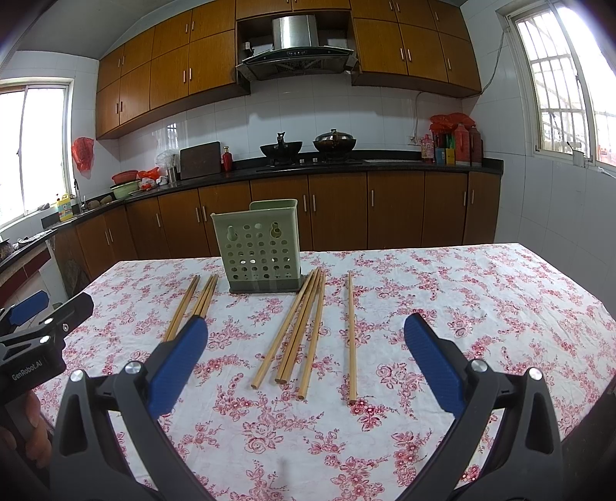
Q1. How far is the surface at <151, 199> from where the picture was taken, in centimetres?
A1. 148.0 centimetres.

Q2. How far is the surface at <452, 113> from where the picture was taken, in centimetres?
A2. 155.8 centimetres.

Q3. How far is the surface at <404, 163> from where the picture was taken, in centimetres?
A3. 146.0 centimetres.

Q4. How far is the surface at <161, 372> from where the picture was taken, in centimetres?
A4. 6.5 centimetres.

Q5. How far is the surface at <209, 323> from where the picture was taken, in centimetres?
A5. 31.8 centimetres.

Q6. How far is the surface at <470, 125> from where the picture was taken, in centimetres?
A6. 144.6 centimetres.

